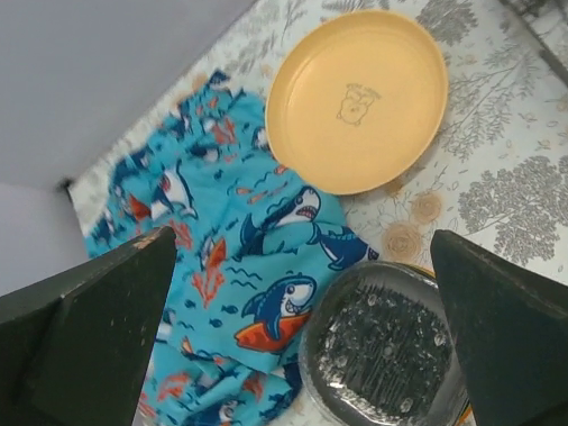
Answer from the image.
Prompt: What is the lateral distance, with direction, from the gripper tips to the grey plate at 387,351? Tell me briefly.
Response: Best guess: 72 mm right.

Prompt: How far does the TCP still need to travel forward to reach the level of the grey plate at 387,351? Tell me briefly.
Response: Looks like 53 mm.

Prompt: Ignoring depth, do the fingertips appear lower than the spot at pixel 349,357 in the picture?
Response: No.

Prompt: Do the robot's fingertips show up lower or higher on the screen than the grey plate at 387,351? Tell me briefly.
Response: The robot's fingertips are higher in the image.

